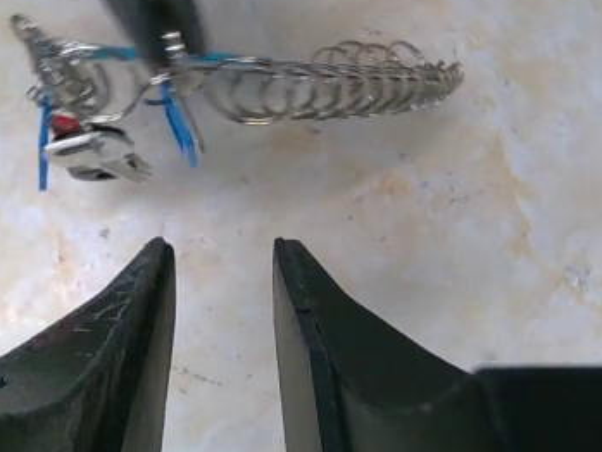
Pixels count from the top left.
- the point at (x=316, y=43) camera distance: 302 millimetres
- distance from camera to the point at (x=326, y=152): 298 millimetres
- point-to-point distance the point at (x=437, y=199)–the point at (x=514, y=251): 39 millimetres
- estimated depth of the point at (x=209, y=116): 296 millimetres
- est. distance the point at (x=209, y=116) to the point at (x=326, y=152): 54 millimetres
